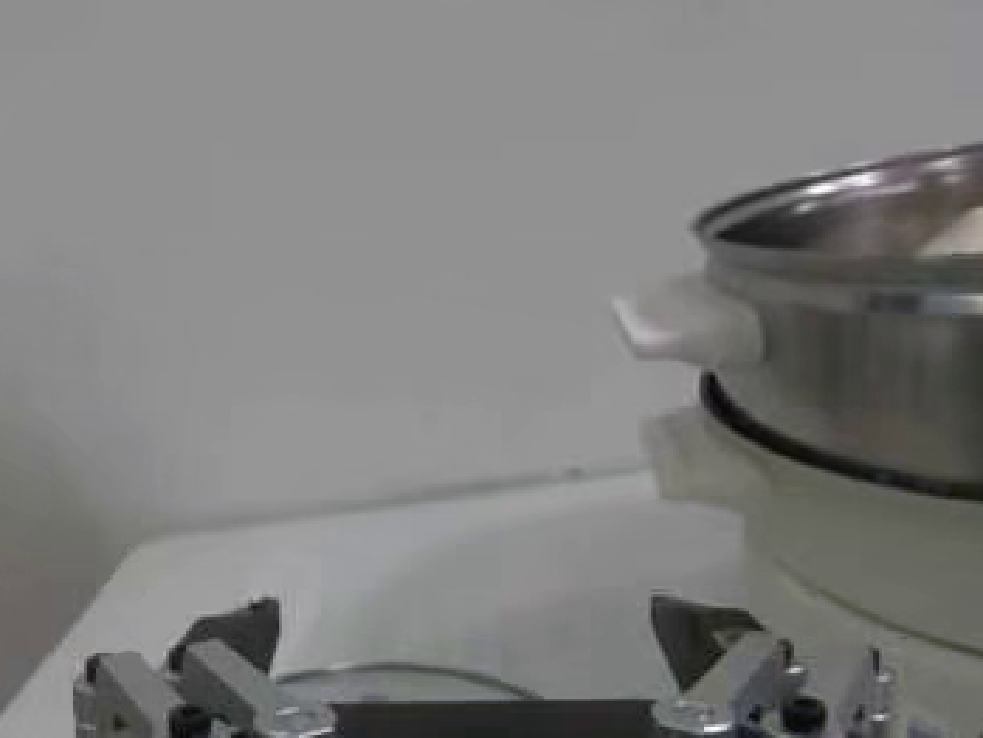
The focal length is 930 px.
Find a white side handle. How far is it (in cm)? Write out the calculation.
Position in the image: (688, 322)
Edge pixels: (618, 322), (759, 322)
Size in the image = 759 - 618 = 141 px
True size ~ 5.4 cm
Distance from the camera = focal length * true size / size in the image = 930 * 5.4 / 141 = 35.6 cm
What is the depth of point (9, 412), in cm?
73.6
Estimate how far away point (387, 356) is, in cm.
70.1
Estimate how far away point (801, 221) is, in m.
0.443
